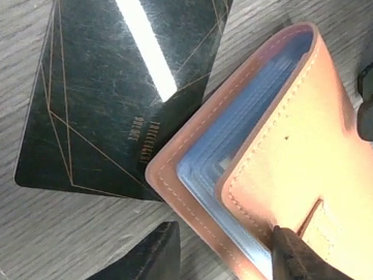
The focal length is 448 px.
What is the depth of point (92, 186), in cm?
14.2
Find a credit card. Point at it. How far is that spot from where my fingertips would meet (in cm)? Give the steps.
Where the fingertips would meet: at (221, 233), depth ≈ 14.9 cm
Credit card: at (123, 64), depth ≈ 13.5 cm
Forward = object depth − fingertip depth = 13.5 − 14.9 = -1.4 cm
Right of the fingertips ≈ -3.0 cm
Down from the fingertips ≈ -5.3 cm
Total distance = √(forward² + right² + down²) = √((-1.4)² + (-3.0)² + (-5.3)²) = 6.2 cm
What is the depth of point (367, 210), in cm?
19.0
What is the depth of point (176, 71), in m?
0.146
